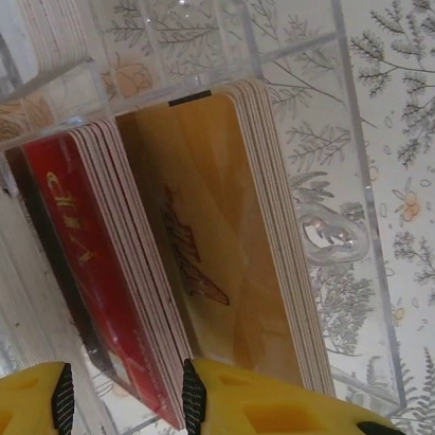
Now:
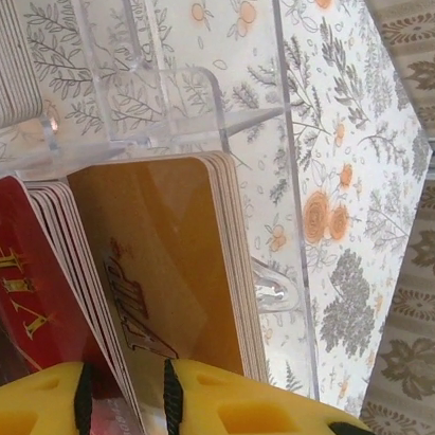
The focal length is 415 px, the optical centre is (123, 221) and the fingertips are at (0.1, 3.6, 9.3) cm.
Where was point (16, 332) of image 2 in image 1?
[71, 261]
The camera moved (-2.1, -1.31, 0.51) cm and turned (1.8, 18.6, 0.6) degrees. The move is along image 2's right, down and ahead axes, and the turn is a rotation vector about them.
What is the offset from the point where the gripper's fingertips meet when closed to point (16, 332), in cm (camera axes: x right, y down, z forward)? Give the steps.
Same point in image 1: (71, 261)
Lens distortion: small
Without the rotation = (71, 261) rotated by (-1.8, -18.6, -0.6) degrees = (-77, 280)
Disparity in x = -77 - 16 = -93 px
Pixels from centre = -77 - 123 = -200 px
Depth = (focal length * move right - pixels from centre * move ahead) / disparity = (415 * (-2.1) - (-200) * 0.51) / (-93) = (-871.5 - (-102)) / (-93) = -769.5 / (-93) = 8.3 cm
Right of the camera = (x - centre x) * depth / focal length = (16 - 123) * 8.3 / 415 = -2.1 cm
Down from the camera = (y - centre y) * depth / focal length = (332 - 221) * 8.3 / 415 = 2.2 cm
From the fingertips = (right, down, depth) - fingertips = (-2.1, 2.2, 8.3) - (0.1, 3.6, 9.3) = (-2.2, -1.4, -1.0) cm
Is that point where the fingertips would close? maybe
